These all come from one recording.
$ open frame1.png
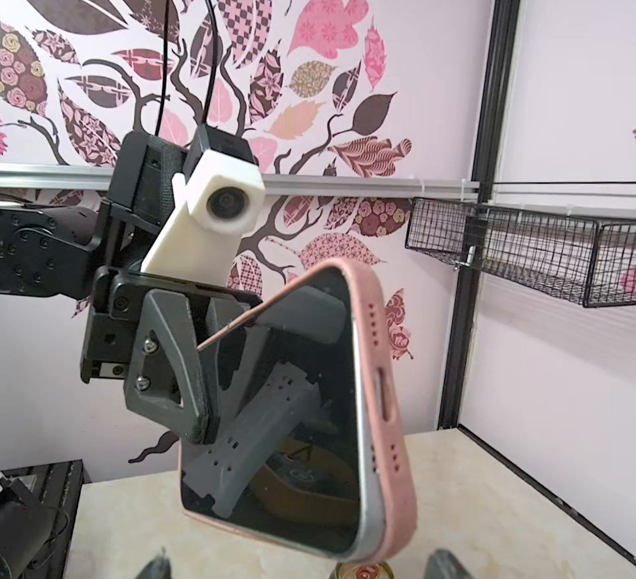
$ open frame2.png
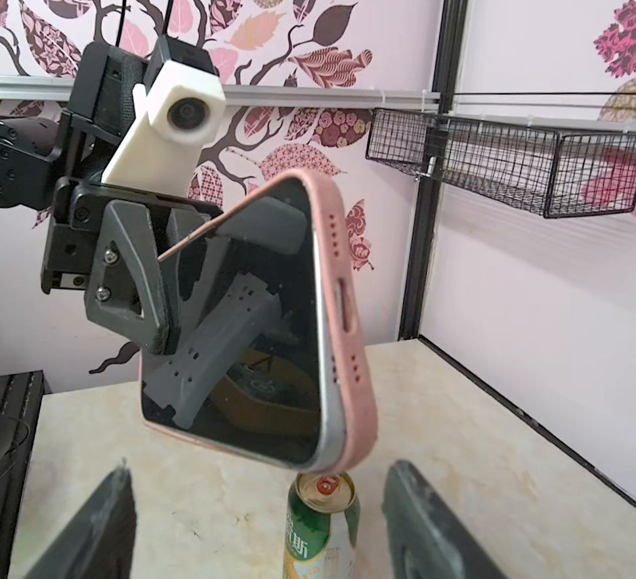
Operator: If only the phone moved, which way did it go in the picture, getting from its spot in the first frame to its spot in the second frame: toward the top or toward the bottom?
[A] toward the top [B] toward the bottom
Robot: A
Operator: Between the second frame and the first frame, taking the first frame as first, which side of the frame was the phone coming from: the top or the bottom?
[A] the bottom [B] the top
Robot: A
